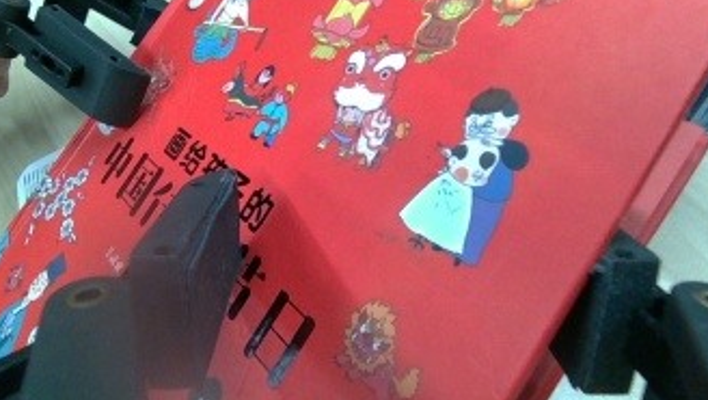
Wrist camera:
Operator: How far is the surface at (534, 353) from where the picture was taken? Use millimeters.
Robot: about 65 millimeters
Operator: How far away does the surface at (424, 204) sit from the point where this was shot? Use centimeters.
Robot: about 8.0 centimeters
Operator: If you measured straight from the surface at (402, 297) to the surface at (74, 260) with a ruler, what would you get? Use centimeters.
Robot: about 12.3 centimeters
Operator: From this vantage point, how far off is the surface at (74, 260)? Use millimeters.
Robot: about 149 millimeters
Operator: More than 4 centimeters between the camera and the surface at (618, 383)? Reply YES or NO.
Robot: YES
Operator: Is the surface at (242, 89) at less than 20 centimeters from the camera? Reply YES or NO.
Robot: YES
